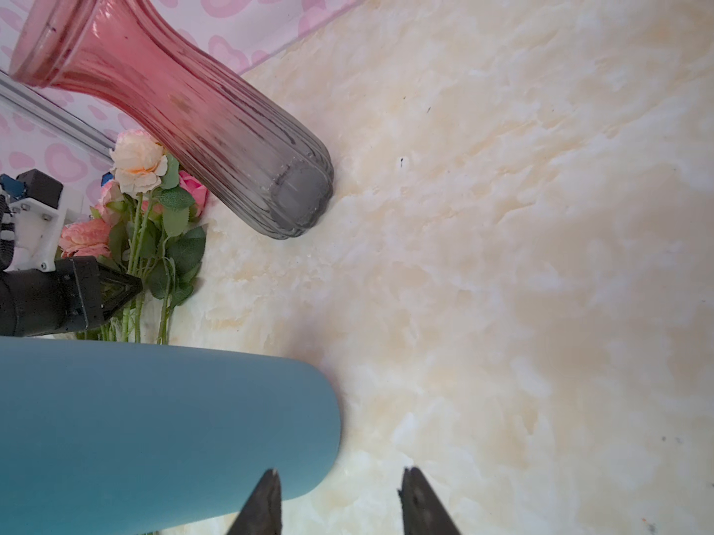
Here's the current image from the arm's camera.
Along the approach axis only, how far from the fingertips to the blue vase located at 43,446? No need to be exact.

2 centimetres.

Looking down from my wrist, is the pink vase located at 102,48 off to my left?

Yep.

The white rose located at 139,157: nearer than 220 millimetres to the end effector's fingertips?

Nope.

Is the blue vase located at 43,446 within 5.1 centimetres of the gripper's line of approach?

Nope.

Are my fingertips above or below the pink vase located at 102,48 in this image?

Below.

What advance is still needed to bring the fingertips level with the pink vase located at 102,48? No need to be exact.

15 centimetres.

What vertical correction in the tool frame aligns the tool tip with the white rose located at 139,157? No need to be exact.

Up: 5 centimetres.

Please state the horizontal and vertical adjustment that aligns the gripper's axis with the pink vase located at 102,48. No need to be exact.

Left: 12 centimetres, up: 12 centimetres.

